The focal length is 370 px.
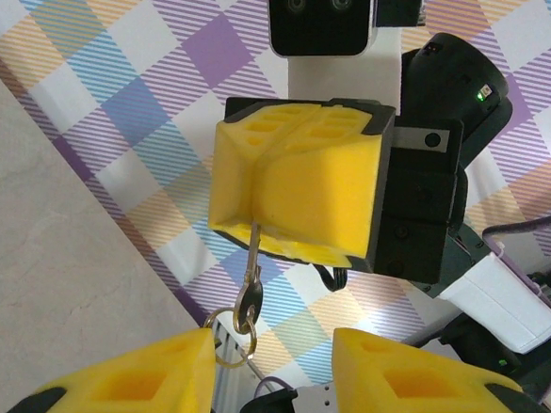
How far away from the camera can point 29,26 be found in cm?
60.4

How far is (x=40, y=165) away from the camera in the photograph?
518 millimetres

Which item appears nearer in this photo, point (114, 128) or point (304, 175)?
point (304, 175)

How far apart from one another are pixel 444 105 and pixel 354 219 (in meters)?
0.149

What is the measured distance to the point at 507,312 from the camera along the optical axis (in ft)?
1.058

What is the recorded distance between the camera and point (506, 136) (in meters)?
0.644

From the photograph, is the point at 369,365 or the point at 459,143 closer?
the point at 369,365

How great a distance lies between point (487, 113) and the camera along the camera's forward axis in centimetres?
21.2

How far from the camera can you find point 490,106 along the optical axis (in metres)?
0.210

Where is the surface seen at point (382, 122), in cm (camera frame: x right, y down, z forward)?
(3.2, -2.5, 11.2)

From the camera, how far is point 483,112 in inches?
8.29

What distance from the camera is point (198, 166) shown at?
667mm

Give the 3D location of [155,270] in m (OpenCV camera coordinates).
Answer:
(-0.231, 0.124, 0.710)

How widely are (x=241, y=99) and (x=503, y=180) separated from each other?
65.3cm

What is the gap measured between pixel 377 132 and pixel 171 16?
0.619 m

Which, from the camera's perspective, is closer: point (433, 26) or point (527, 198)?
point (433, 26)

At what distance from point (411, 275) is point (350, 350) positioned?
0.259 ft
